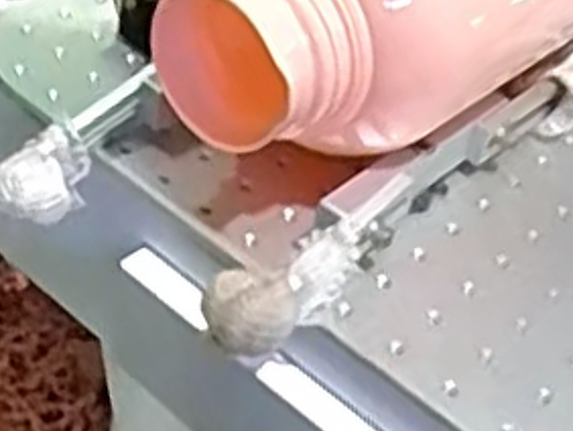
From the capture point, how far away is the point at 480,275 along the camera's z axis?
51.5 cm

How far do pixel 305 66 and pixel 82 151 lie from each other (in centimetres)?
11.3

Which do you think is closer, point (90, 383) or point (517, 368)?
point (517, 368)

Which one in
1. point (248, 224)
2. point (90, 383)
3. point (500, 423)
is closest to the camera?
point (500, 423)

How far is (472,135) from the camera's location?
54.4 centimetres

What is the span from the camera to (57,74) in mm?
570

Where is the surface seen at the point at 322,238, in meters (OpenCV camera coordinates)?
(0.014, 0.009, 0.473)

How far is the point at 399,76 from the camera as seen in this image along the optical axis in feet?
1.60

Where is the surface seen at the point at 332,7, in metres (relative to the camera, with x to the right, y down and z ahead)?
(0.018, -0.082, 0.473)

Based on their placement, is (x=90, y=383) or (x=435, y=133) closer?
(x=435, y=133)

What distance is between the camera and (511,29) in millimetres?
526

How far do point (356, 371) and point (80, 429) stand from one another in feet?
2.23

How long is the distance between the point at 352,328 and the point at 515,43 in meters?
0.15

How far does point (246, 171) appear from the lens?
53.3cm

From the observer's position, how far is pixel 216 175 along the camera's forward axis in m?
0.53

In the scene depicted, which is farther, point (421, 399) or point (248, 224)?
point (248, 224)

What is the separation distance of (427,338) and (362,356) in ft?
0.09

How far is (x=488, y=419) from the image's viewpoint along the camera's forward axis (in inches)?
18.11

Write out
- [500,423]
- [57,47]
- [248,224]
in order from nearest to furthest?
[500,423] → [248,224] → [57,47]

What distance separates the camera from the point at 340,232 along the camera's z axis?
0.47m

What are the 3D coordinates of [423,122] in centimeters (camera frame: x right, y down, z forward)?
(5.7, -3.9, 50.7)

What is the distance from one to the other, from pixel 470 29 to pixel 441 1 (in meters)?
0.02

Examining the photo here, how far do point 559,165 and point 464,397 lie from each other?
160mm
